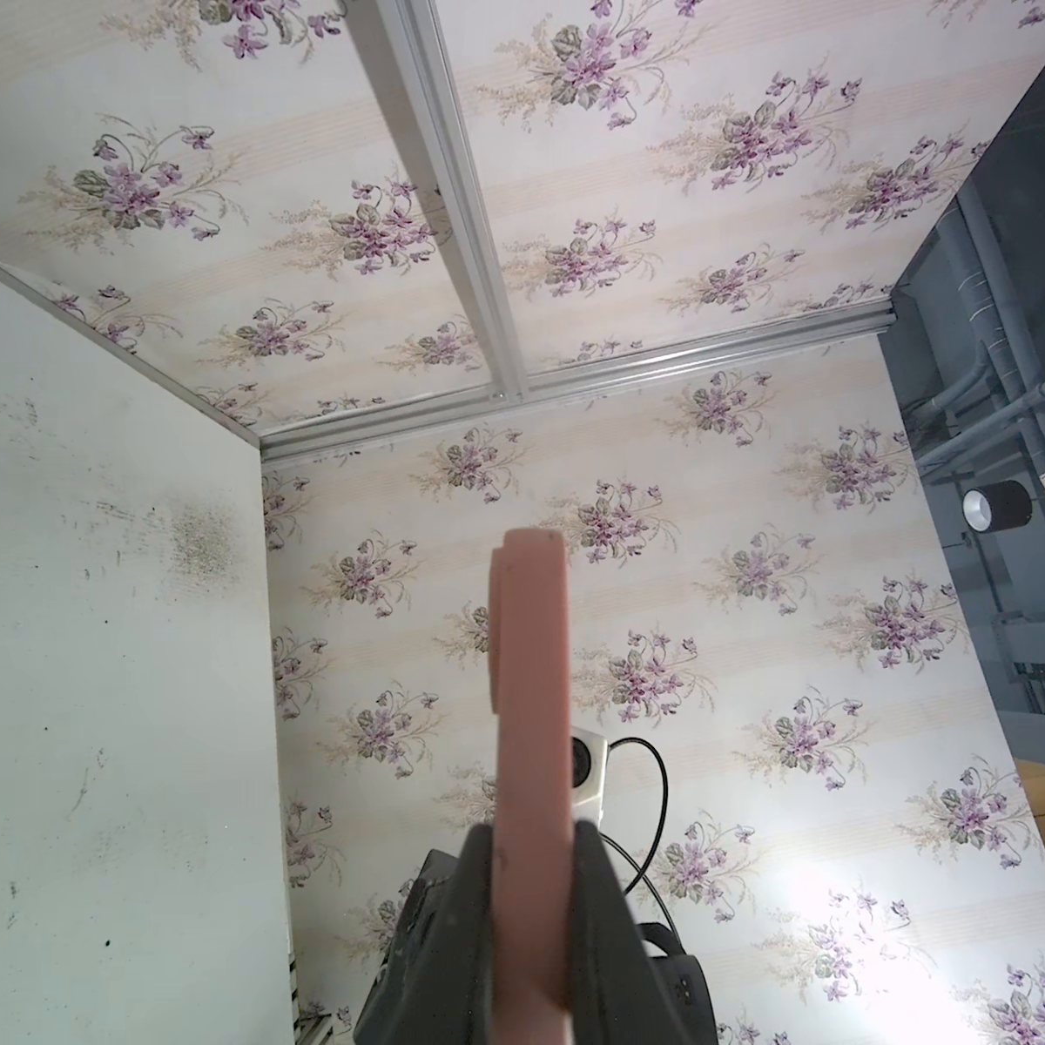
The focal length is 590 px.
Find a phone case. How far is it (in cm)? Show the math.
Pixel: (528, 724)
Opposite edges: (497, 786), (571, 786)
Apparent span = 571 - 497 = 74 px
Real span: about 1.0 cm
Distance from the camera = focal length * real span / apparent span = 590 * 1.0 / 74 = 8.0 cm
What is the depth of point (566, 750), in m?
0.084
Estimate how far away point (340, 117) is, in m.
0.472
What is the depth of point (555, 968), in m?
0.074
